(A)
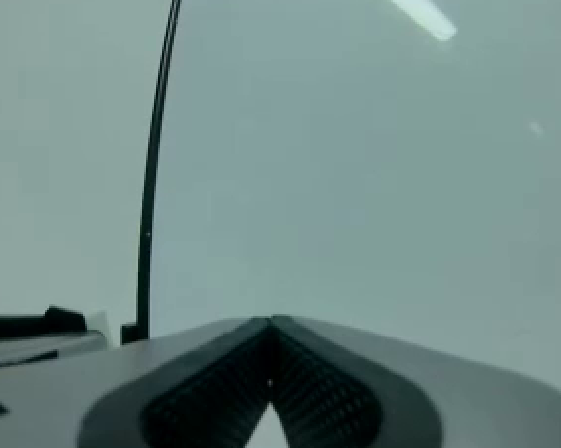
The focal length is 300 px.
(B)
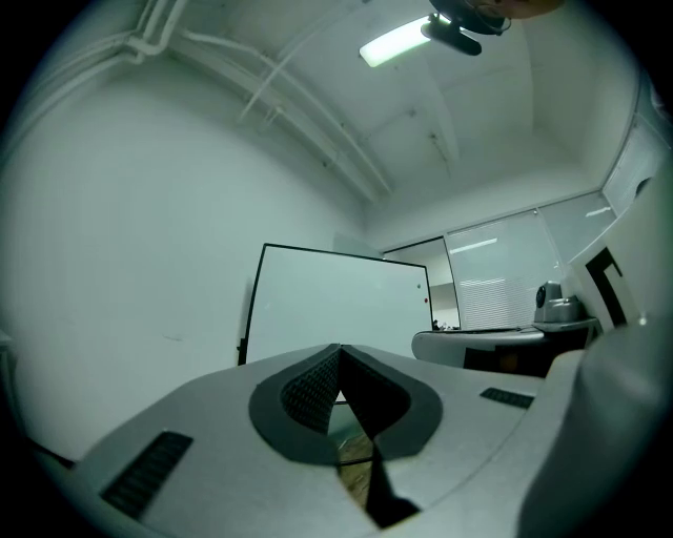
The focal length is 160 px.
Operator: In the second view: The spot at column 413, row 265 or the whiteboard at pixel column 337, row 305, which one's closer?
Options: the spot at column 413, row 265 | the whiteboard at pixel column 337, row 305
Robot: the whiteboard at pixel column 337, row 305
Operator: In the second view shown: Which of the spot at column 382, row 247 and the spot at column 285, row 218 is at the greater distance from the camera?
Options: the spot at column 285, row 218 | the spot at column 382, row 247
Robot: the spot at column 382, row 247
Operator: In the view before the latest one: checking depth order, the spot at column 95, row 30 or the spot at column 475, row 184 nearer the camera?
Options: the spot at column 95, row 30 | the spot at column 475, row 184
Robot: the spot at column 475, row 184
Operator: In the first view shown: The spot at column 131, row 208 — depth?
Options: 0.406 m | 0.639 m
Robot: 0.639 m
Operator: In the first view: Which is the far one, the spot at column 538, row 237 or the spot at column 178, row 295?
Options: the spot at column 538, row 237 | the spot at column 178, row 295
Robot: the spot at column 178, row 295
